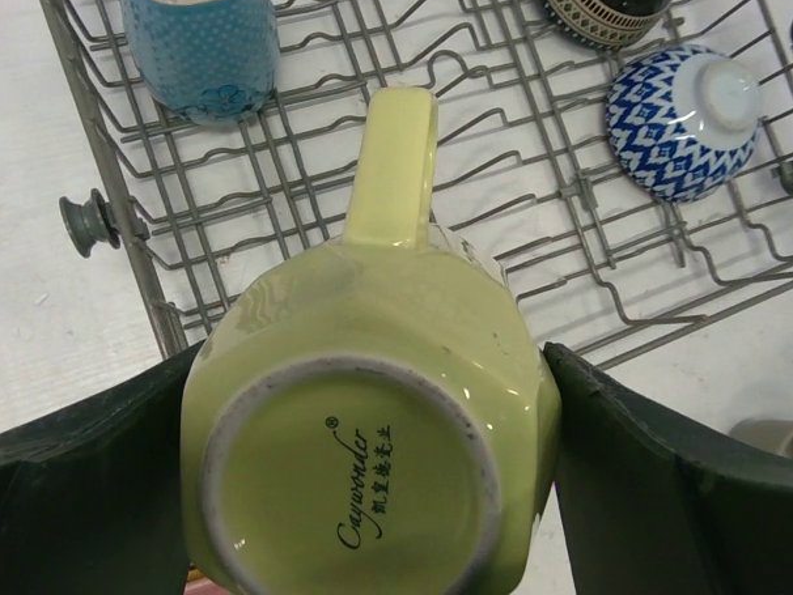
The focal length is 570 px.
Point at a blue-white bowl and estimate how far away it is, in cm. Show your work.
Pixel: (686, 94)
Edge pixels: (684, 45), (684, 202)
Apparent size = 202 − 45 = 157 px
Real size ≈ 10.7 cm
Distance from the camera = focal length × real size ÷ apparent size = 570 × 10.7 ÷ 157 = 38.8 cm
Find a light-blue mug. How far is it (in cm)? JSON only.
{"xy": [196, 9], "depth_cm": 24.7}
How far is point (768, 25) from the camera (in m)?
0.405
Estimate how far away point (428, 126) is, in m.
0.129
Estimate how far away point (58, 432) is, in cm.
8.4
